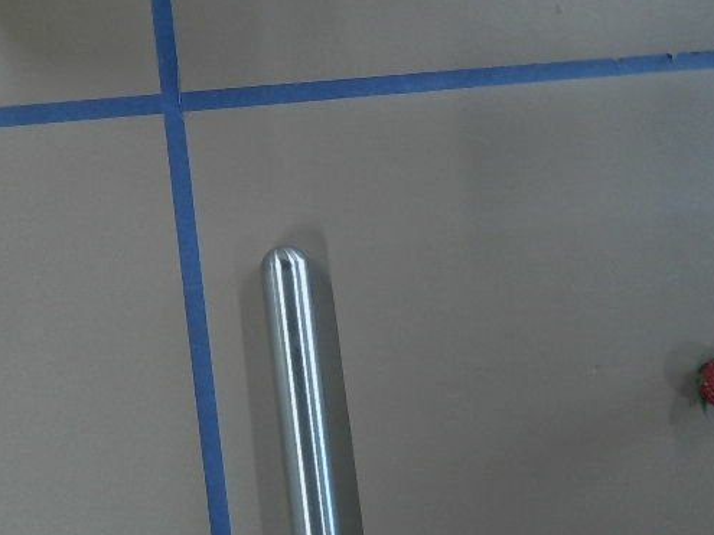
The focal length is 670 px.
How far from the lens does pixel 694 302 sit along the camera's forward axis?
370 mm

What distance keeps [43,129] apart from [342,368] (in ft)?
0.621

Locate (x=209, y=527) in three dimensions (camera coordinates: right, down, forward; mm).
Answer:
(-74, 131, 329)

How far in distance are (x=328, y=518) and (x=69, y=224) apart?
0.193 metres

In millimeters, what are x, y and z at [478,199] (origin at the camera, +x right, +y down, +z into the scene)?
(63, -35, 355)

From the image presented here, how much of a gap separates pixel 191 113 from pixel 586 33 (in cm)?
21.1

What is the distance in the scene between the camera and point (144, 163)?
0.331 metres

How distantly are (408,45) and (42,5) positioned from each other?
0.183 meters

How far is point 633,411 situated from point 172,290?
0.822 feet

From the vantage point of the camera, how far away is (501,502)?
1.151 feet

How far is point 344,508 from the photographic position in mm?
339

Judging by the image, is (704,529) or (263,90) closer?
(263,90)

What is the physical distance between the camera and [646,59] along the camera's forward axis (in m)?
0.371

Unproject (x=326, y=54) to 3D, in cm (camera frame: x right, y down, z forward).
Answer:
(-1.6, -10.8, 34.6)

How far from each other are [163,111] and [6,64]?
3.08 inches

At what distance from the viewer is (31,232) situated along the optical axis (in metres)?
0.321

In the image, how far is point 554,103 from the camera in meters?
0.363

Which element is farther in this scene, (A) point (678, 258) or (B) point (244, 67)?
(A) point (678, 258)

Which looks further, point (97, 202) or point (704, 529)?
point (704, 529)

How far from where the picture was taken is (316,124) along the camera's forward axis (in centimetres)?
34.4

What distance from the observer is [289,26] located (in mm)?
344
